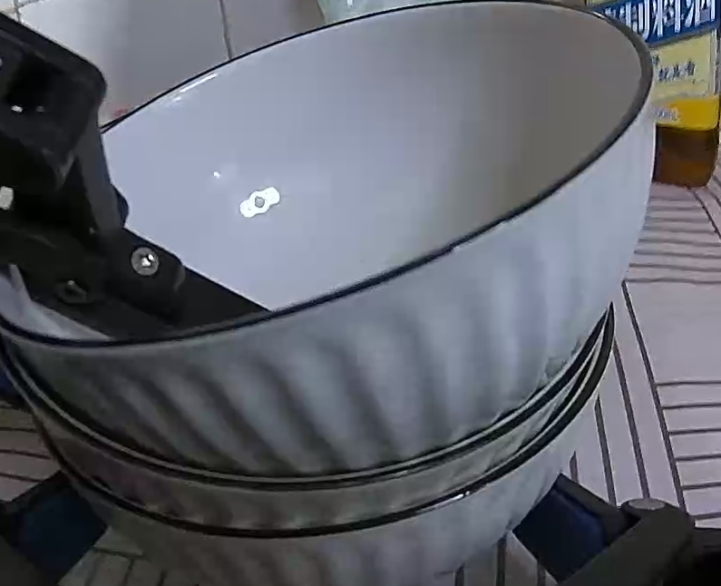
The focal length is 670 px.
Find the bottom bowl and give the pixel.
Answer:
(363, 556)

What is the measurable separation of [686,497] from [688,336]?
7.5cm

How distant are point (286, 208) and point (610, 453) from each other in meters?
0.12

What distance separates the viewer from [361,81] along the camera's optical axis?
0.521 ft

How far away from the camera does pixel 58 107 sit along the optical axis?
0.271ft

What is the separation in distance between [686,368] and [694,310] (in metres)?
0.04

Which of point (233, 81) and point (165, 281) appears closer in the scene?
point (165, 281)

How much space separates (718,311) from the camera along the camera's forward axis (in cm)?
23.2

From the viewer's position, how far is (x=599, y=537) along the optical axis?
0.307 ft

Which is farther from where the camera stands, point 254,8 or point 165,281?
point 254,8

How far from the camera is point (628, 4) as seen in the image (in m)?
0.29

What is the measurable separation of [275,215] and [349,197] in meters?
0.02

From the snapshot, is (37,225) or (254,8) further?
(254,8)

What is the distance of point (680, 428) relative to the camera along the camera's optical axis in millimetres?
186

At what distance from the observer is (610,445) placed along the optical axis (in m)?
0.18

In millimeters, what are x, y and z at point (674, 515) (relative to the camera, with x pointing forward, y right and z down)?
(86, 46, 31)

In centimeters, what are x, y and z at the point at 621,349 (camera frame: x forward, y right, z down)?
(22.1, 9.0, 1.9)

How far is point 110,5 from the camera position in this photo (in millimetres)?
392
